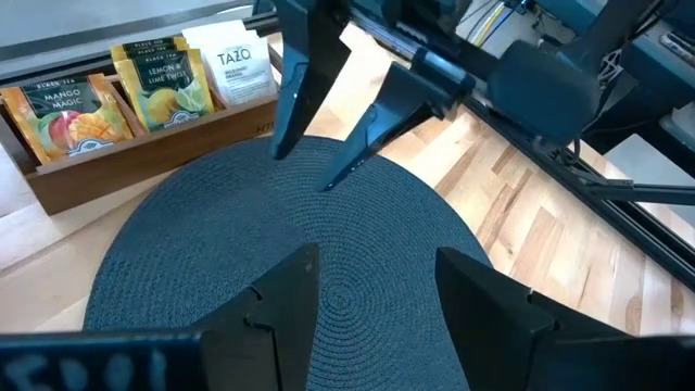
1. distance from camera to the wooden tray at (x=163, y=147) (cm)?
Around 29.9 cm.
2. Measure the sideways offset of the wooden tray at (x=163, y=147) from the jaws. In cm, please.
Left: 17.1 cm.
